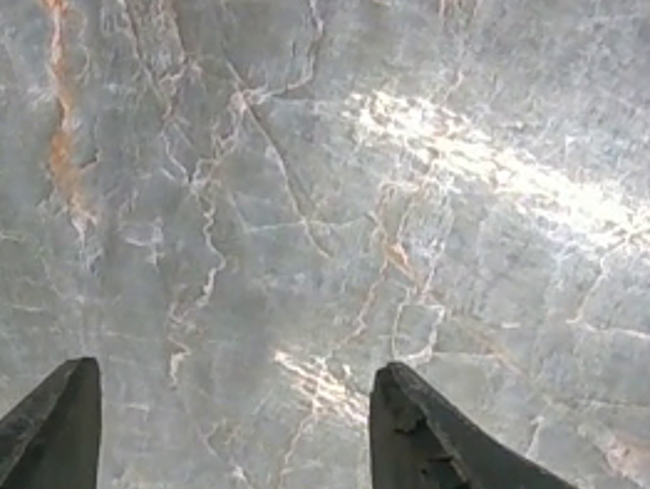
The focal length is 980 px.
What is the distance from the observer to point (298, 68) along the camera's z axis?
220mm

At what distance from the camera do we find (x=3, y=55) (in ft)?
0.765

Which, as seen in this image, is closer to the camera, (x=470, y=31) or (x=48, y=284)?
(x=470, y=31)

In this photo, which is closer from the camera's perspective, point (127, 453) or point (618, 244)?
point (618, 244)

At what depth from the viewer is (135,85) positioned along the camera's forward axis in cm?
23.1

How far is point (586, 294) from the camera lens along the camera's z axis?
23.6 cm

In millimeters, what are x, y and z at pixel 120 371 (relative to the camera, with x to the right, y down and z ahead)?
(-60, 37, 281)

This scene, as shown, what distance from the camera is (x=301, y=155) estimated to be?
23.1 centimetres

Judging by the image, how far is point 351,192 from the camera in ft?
0.768

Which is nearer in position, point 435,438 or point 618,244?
point 435,438

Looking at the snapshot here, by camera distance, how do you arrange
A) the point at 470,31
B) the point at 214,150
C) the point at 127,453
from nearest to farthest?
the point at 470,31 < the point at 214,150 < the point at 127,453

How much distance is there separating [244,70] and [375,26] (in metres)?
0.032

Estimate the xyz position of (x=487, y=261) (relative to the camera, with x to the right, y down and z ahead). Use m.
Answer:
(0.039, 0.004, 0.237)

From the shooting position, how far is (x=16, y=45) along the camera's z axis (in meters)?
0.231

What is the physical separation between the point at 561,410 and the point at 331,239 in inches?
2.97

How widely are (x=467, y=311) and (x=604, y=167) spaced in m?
0.050

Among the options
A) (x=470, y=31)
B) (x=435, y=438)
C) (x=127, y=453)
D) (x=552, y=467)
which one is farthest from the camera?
(x=127, y=453)

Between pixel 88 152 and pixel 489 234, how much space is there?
0.101 m

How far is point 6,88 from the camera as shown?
0.780 feet

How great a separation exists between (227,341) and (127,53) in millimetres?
84

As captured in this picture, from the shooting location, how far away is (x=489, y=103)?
21.5cm

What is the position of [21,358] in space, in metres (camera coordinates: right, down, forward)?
(-0.092, 0.035, 0.288)

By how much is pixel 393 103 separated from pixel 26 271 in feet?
0.385
